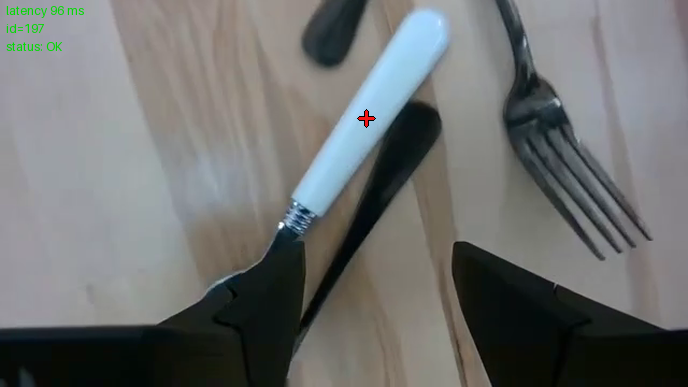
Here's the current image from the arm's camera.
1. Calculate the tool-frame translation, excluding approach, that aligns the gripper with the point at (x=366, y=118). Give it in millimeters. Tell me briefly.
Go 4 mm left and 39 mm up.
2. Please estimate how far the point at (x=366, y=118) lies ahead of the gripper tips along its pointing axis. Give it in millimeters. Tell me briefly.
Roughly 32 mm ahead of the tips.
